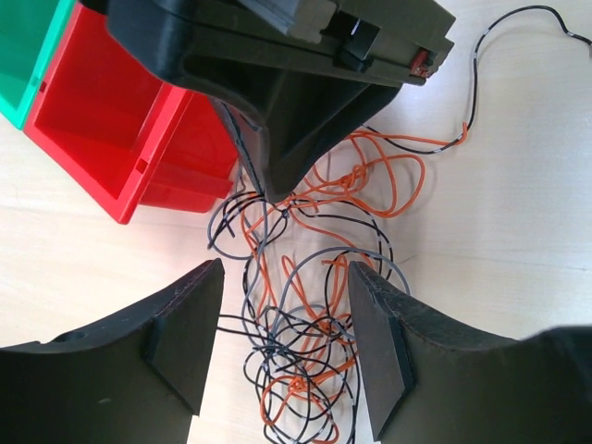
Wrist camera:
Depth-wise, which is further back, the spot at pixel 27,207 or the red plastic bin at 102,130? Answer in JSON. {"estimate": "spot at pixel 27,207"}
For this image, determine the depth of the spot at pixel 336,417. Answer in inches. Answer in JSON. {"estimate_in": 8.8}
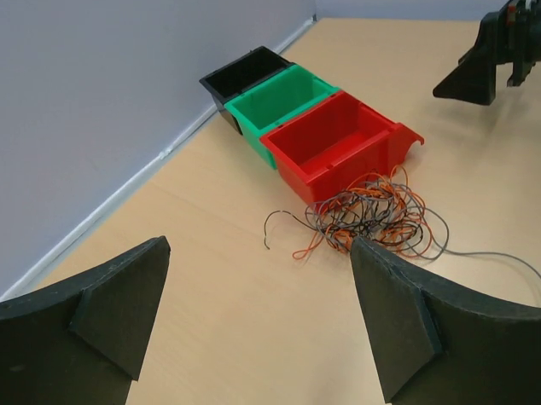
Depth-wise, which is further back, the spot at pixel 283,143 or the spot at pixel 434,79? Answer in JSON. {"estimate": "spot at pixel 434,79"}
For this image, determine the depth of the spot at pixel 2,205. Answer in inches. Answer in JSON. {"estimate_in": 18.4}
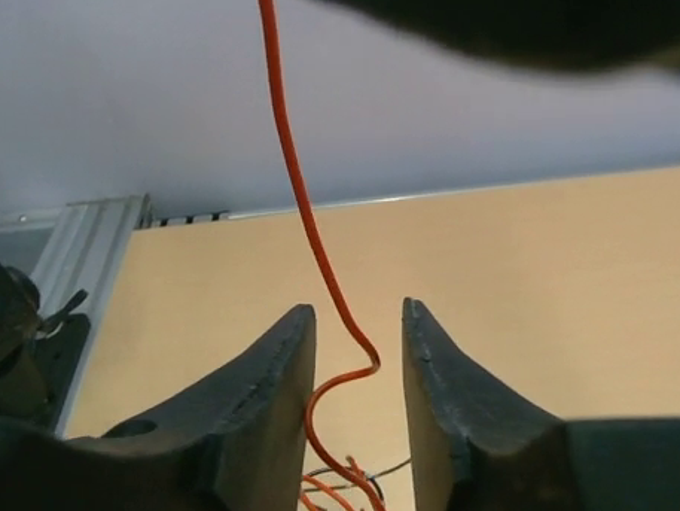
Depth-wise, which is further back, the spot at pixel 430,191 or the spot at pixel 369,39? Answer in JSON. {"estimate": "spot at pixel 430,191"}
For this image, determine the depth of the spot at pixel 274,158. Answer in inches. Answer in JSON. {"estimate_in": 26.5}
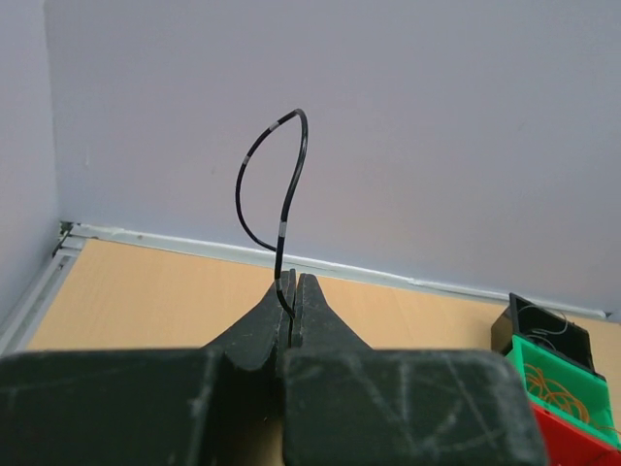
Depth-wise, which is further back, the spot at pixel 413,442 or the spot at pixel 191,236? Answer in JSON. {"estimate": "spot at pixel 191,236"}
For this image, determine the depth of the spot at pixel 567,179. Answer in inches. Answer in JSON. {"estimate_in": 25.8}
